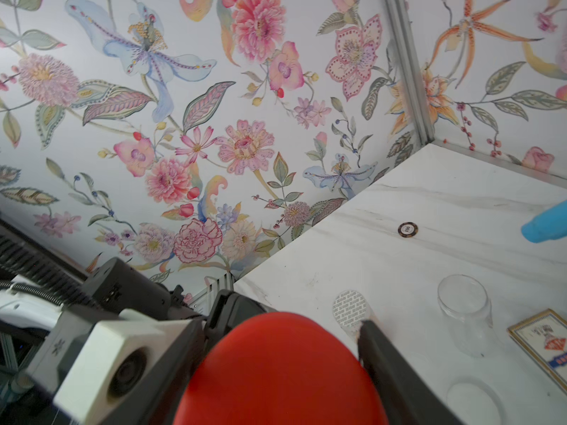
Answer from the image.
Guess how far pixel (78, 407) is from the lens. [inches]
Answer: 3.7 inches
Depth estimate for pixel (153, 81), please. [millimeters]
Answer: 516 millimeters
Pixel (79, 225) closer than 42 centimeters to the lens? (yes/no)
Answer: No
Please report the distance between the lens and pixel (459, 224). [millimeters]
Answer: 484 millimeters
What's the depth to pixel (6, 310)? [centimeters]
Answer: 29.9 centimeters
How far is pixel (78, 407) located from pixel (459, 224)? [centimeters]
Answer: 58.5 centimeters
